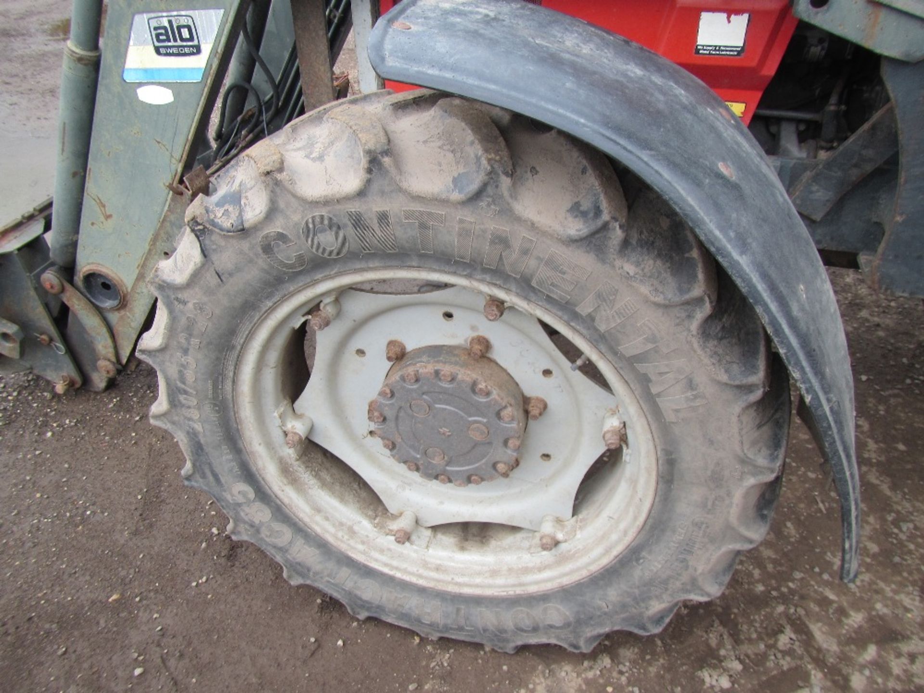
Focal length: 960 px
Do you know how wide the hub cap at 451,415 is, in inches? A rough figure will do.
Approx. 9 in
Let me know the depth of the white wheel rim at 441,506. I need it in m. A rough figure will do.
Approx. 1.56 m
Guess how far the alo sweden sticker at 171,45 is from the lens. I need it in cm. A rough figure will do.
Approx. 148 cm
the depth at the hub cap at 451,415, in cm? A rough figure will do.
Approx. 139 cm
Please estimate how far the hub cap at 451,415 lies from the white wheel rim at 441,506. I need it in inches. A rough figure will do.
Approx. 9 in
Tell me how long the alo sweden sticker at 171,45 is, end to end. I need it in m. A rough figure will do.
Approx. 0.18 m
